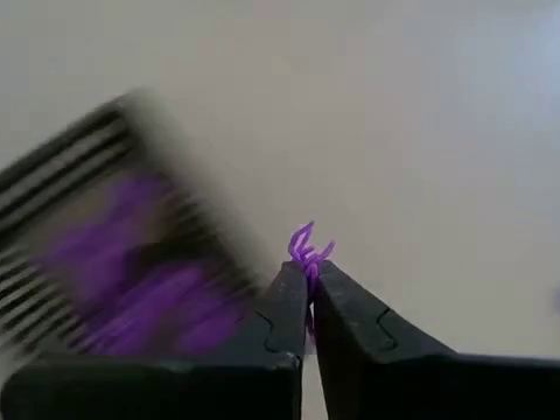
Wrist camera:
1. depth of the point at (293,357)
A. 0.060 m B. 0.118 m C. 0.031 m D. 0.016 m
A
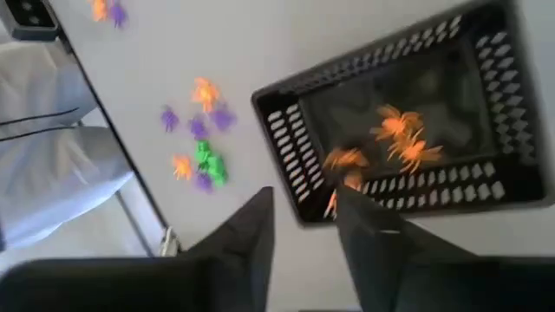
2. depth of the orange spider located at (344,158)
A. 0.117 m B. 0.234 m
B
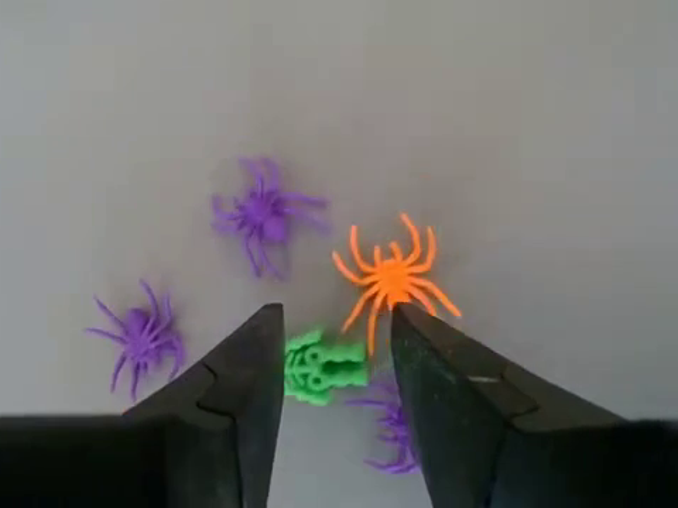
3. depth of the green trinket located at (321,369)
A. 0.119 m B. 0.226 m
A
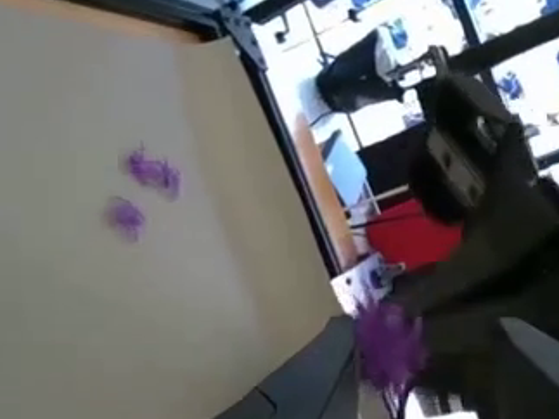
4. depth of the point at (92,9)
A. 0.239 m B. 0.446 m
B
